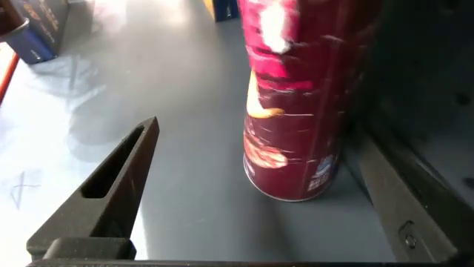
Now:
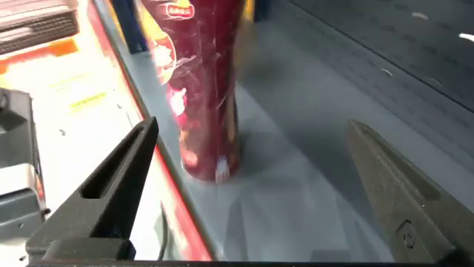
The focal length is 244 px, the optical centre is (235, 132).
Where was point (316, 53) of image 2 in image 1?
hidden
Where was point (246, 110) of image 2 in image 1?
hidden
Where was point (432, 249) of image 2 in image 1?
on the gripper
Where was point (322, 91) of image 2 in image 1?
hidden
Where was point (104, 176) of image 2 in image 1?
on the gripper
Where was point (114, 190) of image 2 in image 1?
on the gripper
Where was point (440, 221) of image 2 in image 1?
on the gripper
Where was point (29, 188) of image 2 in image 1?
out of view
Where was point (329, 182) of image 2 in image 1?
out of view
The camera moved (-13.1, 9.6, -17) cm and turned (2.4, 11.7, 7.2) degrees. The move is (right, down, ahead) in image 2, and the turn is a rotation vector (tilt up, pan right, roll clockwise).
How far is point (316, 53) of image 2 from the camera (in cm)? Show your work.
Same point in image 1: hidden, so can't triangulate
Depth by eye ≈ 40.9 cm
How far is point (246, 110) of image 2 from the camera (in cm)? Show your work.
Same point in image 1: hidden, so can't triangulate
Depth by eye ≈ 34.9 cm
